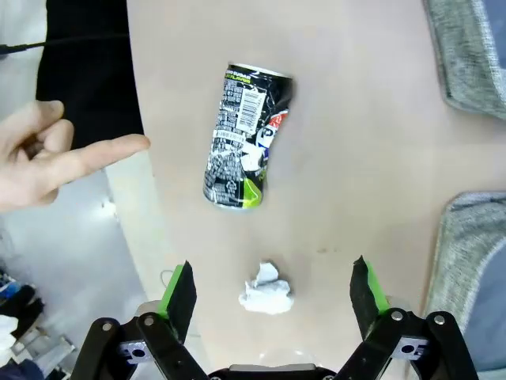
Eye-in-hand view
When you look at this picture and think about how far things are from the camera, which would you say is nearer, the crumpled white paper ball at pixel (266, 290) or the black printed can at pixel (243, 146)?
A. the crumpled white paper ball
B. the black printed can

B

